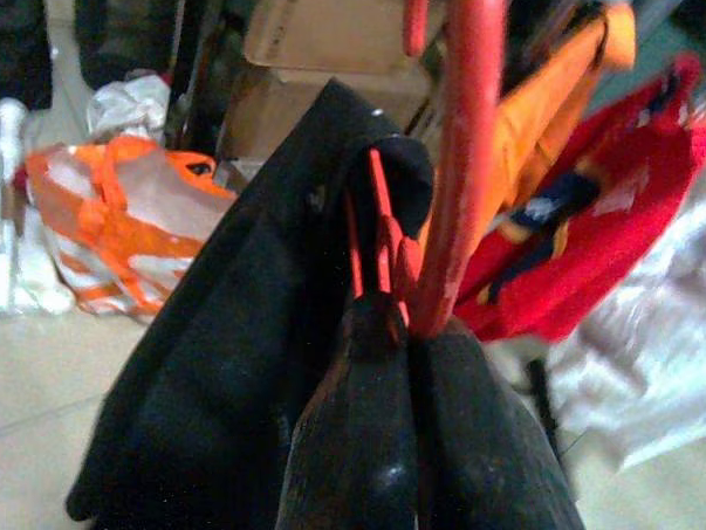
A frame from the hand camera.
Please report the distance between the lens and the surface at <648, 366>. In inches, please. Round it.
about 25 inches
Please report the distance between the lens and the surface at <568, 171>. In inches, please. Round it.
about 25 inches
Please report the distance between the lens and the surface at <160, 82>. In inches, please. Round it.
about 40 inches
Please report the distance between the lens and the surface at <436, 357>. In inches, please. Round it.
about 3 inches
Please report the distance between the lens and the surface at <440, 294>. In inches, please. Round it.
about 3 inches
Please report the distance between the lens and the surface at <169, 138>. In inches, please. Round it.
about 37 inches
